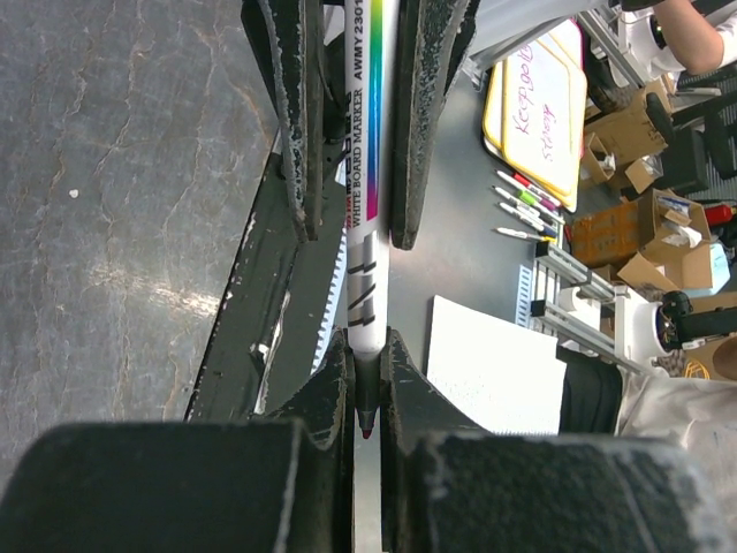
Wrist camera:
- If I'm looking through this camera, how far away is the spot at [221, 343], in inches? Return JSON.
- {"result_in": 17.5}
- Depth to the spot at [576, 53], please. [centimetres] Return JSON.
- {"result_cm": 100.6}
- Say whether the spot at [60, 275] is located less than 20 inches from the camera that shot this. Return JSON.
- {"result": true}
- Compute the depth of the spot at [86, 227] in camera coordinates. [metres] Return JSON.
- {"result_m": 0.388}
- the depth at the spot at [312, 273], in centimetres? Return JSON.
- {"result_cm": 51.9}
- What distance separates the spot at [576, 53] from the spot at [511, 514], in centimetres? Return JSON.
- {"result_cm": 118.6}
